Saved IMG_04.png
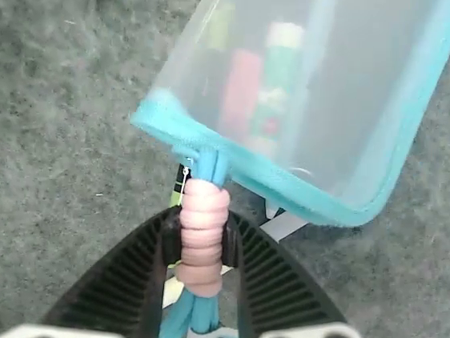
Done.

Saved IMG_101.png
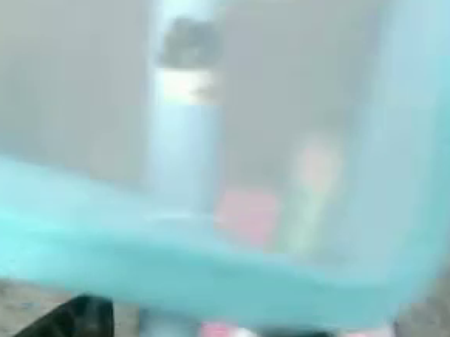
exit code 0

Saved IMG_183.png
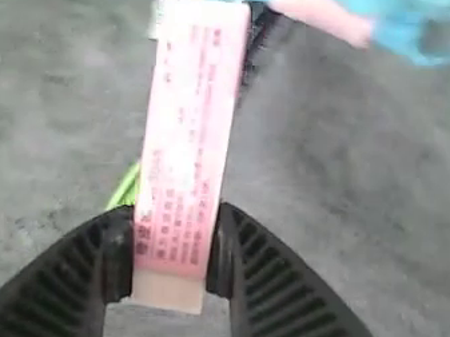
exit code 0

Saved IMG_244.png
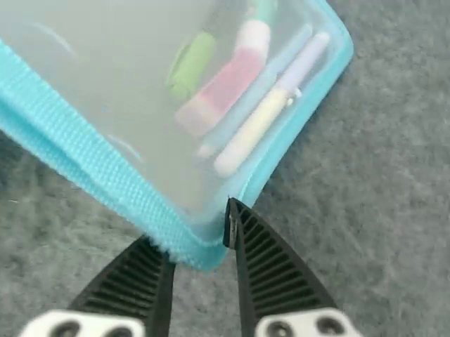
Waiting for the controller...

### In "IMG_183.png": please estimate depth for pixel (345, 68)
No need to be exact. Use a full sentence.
Relative to the camera, pixel (345, 68) sits at a depth of 22 cm.

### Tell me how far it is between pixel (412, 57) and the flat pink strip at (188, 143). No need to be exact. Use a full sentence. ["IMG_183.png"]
As the crow flies, pixel (412, 57) to the flat pink strip at (188, 143) is 12 cm.

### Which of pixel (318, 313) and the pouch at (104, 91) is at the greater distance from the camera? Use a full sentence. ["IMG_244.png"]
Of pixel (318, 313) and the pouch at (104, 91), the one sitting further away is the pouch at (104, 91).

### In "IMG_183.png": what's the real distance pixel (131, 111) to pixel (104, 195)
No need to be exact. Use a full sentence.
Measured point to point, pixel (131, 111) and pixel (104, 195) are 3 cm apart.

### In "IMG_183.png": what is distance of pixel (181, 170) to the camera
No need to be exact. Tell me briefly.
Pixel (181, 170) lies at roughly 12 cm from the camera.

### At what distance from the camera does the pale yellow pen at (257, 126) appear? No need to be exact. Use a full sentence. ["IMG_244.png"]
From where the picture was taken, the pale yellow pen at (257, 126) is about 19 cm away.

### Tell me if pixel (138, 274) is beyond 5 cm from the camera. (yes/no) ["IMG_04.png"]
yes

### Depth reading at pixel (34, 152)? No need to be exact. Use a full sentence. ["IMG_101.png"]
From where the picture was taken, pixel (34, 152) is about 18 cm away.

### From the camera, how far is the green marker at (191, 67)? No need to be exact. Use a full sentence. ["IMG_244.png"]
The green marker at (191, 67) has a depth from the camera of 19 cm.

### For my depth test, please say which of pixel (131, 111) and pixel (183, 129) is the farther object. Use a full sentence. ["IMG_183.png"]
Of pixel (131, 111) and pixel (183, 129), the more distant from the viewpoint is pixel (131, 111).

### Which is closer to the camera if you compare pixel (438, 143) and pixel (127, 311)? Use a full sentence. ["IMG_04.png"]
Looking at pixel (438, 143) and pixel (127, 311), the camera sits closer to pixel (127, 311).

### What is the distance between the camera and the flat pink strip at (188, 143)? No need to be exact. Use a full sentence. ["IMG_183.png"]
From the lens, the flat pink strip at (188, 143) is about 12 cm away.

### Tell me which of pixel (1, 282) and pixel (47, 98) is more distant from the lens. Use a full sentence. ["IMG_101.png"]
Comparing pixel (47, 98) and pixel (1, 282), the more distant object is pixel (1, 282).

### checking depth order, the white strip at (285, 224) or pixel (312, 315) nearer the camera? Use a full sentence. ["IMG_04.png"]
Of the white strip at (285, 224) and pixel (312, 315), nearest the camera position is pixel (312, 315).

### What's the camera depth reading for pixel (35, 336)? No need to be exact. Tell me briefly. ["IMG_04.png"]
The camera sees pixel (35, 336) at a depth of 7 cm.

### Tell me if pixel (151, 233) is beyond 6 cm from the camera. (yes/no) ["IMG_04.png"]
yes

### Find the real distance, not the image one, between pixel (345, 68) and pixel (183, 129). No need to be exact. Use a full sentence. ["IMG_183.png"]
Measured point to point, pixel (345, 68) and pixel (183, 129) are 12 cm apart.

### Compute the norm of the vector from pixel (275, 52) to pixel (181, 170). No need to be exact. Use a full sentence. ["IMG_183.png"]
Measured point to point, pixel (275, 52) and pixel (181, 170) are 10 cm apart.

